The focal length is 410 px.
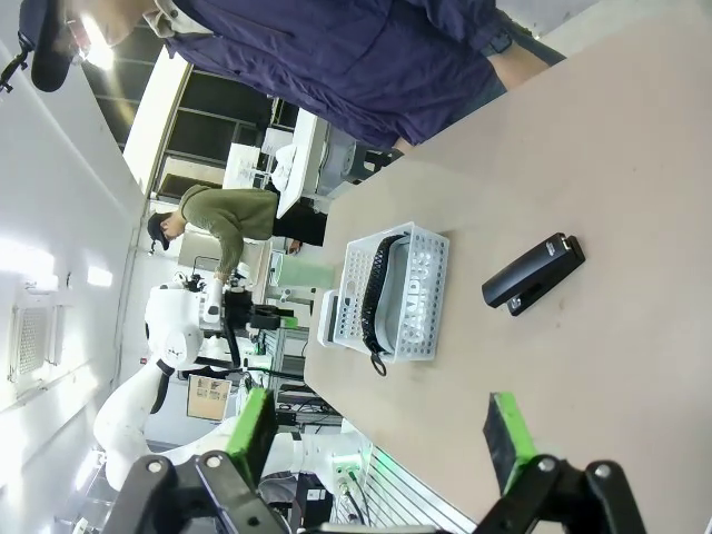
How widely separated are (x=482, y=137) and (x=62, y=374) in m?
4.171

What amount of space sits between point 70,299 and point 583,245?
13.962 feet

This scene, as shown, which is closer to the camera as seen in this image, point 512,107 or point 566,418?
point 566,418

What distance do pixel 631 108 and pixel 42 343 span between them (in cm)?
392.6

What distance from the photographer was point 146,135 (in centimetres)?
464.9

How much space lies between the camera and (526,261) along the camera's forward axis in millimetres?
395

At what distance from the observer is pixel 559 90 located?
42.9 centimetres

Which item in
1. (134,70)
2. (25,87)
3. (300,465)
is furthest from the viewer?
(134,70)

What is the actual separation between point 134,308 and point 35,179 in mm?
3142

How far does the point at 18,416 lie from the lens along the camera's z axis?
2325 millimetres

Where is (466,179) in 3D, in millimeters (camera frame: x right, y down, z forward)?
(204, -172, 664)

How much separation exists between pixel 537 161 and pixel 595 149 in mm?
107

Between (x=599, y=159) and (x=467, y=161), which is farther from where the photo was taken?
(x=467, y=161)

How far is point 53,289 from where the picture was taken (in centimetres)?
303.1

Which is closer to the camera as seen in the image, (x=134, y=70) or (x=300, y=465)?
(x=300, y=465)

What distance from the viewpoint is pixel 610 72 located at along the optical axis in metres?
0.339

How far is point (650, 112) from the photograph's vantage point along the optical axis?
0.292 metres

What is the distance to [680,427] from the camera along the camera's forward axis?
0.241 metres

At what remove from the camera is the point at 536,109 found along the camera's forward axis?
1.565 ft

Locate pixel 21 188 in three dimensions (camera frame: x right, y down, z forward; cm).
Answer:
(-246.8, -68.9, 230.7)

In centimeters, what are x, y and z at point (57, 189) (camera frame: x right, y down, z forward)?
(-256.5, -79.4, 288.3)

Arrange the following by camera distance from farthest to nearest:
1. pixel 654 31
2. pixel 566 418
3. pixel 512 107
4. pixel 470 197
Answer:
pixel 470 197 > pixel 512 107 > pixel 566 418 > pixel 654 31

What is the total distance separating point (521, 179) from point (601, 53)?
8.26 inches
